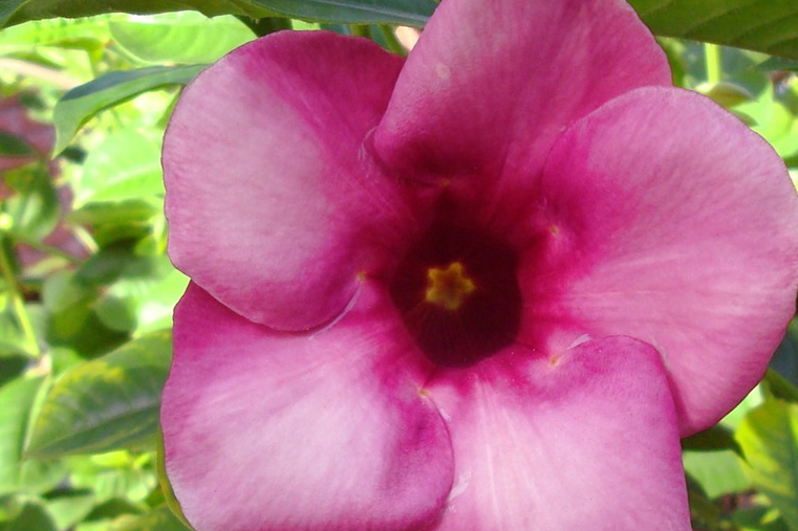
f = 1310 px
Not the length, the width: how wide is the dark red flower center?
approximately 17 mm
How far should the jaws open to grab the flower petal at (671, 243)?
approximately 34 mm
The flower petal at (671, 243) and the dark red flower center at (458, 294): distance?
approximately 50 mm
